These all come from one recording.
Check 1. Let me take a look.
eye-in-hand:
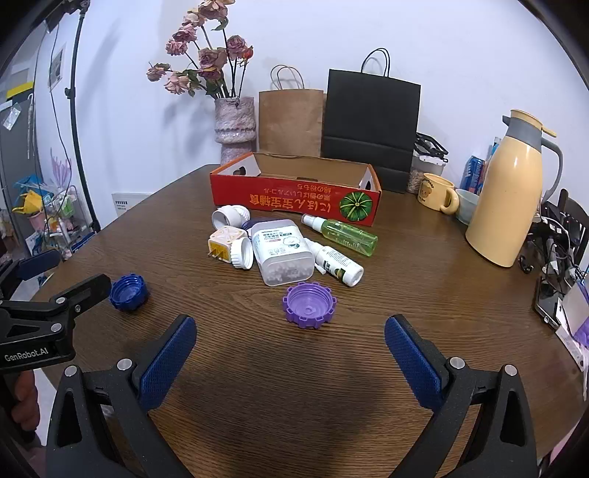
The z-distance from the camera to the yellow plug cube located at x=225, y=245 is 0.283 m.
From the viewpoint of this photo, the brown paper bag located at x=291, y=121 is 0.590 m away.
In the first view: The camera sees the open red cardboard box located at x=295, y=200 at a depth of 0.405 m.
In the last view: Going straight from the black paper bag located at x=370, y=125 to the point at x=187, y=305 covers 0.578 m.
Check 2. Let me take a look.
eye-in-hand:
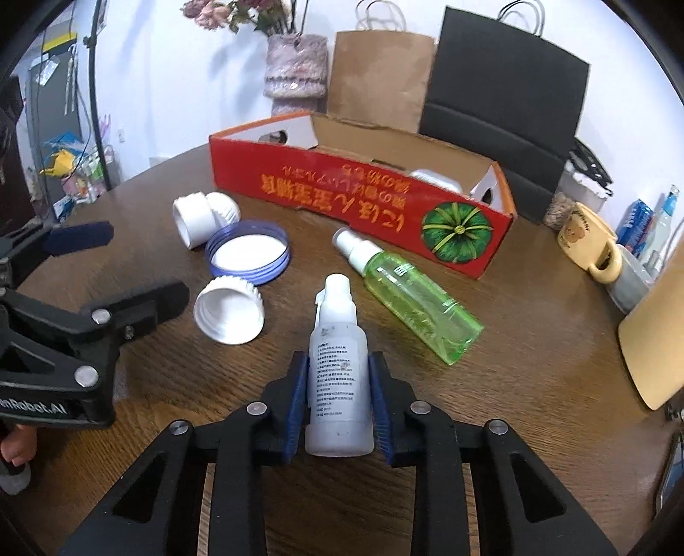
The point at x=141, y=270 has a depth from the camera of 0.183 m.
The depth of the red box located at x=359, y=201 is 0.220 m.
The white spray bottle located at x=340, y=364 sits 0.107 m from the camera.
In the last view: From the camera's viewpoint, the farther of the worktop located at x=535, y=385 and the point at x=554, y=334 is the point at x=554, y=334.
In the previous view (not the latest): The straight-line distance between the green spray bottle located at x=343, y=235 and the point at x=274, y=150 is 0.451 m.
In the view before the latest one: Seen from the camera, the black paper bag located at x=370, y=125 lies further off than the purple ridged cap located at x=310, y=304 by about 0.274 m.
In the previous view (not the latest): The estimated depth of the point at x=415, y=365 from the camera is 0.072 m.
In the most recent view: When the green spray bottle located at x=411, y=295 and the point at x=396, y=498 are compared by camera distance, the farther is the green spray bottle located at x=411, y=295.
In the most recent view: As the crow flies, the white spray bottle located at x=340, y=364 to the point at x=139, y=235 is 0.257 m.
